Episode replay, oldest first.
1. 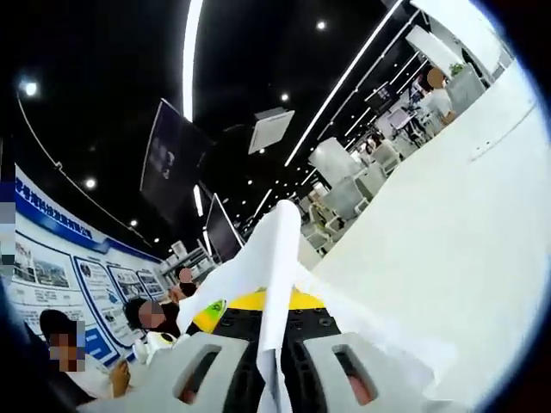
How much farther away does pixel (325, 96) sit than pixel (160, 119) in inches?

121.0

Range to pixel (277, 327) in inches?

2.6

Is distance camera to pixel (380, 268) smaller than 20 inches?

Yes.

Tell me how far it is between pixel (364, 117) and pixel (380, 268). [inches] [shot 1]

226.9

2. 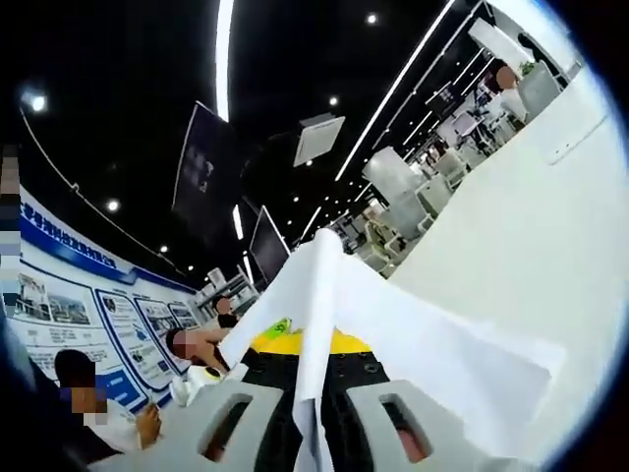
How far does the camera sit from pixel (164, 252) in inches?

122.9

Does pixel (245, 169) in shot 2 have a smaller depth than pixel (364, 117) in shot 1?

Yes.

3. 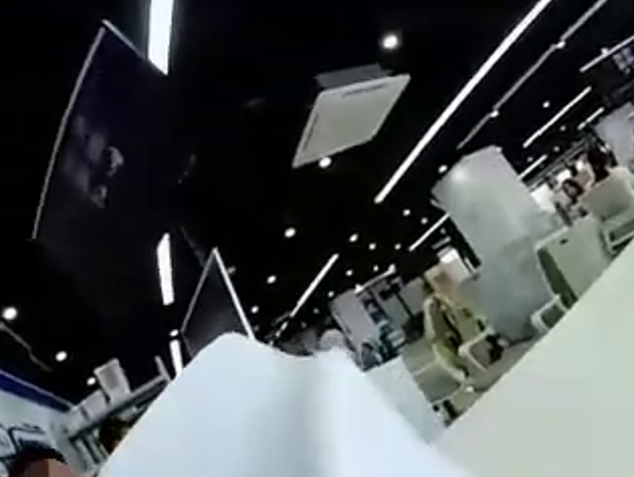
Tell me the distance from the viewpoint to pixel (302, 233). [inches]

202.4

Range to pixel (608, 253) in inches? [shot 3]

115.1

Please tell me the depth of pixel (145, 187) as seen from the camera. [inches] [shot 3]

27.9

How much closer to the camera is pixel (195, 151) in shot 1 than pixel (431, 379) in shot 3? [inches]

66.1

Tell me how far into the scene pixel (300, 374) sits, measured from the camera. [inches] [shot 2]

2.6

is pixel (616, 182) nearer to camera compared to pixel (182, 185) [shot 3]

No.

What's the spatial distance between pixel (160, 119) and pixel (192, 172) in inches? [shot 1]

11.5

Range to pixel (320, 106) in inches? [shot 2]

114.1

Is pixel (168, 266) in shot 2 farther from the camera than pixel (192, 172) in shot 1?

Yes.

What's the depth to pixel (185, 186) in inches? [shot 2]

30.5

